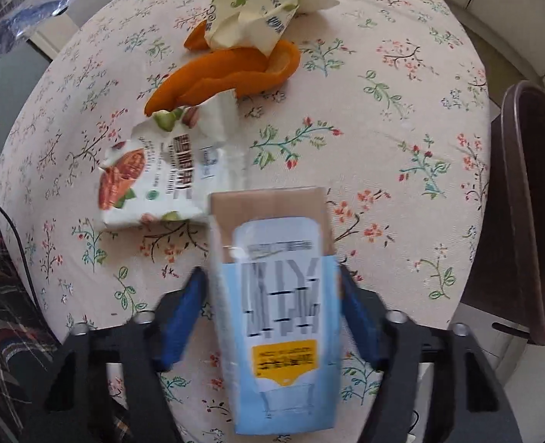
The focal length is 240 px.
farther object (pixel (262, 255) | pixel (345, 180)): pixel (345, 180)
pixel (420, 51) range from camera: 0.134 m
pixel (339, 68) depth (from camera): 0.138 m
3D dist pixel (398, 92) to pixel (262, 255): 0.144 m
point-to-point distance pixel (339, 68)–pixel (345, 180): 0.086 m
